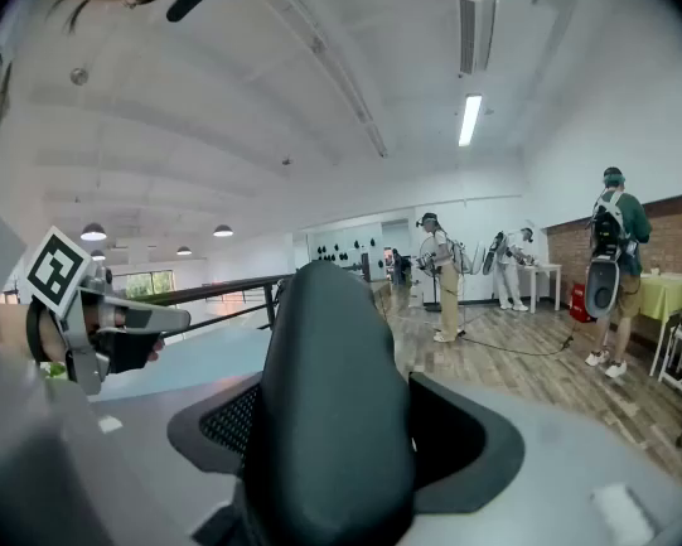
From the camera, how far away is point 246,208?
562.8 centimetres

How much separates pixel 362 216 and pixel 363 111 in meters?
2.270

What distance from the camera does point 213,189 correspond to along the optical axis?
417.6 centimetres

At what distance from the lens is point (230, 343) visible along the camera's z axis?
0.787 m

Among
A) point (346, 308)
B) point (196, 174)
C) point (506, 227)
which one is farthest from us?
point (196, 174)

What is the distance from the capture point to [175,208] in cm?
422.3

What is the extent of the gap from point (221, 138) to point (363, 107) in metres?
2.644

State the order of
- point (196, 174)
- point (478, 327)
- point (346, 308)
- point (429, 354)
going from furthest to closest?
point (196, 174), point (478, 327), point (429, 354), point (346, 308)

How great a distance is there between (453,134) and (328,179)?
301.6cm

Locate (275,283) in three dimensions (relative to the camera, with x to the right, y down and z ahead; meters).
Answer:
(-0.598, 0.090, 1.674)

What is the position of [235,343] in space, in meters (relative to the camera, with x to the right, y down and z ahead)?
(-0.498, 0.329, 0.789)

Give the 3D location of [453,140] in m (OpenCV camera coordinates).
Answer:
(2.338, -2.787, 3.183)

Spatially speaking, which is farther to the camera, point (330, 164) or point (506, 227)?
point (330, 164)

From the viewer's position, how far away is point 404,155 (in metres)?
3.736

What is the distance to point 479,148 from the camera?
9.826 ft

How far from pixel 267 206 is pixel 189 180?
2.259 meters

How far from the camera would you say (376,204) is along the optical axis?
163.93 inches

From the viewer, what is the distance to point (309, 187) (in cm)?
478.7

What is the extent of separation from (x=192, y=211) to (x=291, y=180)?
3.184 meters

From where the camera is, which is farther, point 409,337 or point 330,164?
point 330,164

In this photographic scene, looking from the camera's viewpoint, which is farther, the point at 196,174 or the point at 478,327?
the point at 196,174

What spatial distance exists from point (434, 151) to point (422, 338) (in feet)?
12.299

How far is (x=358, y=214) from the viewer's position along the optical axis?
437.1 centimetres
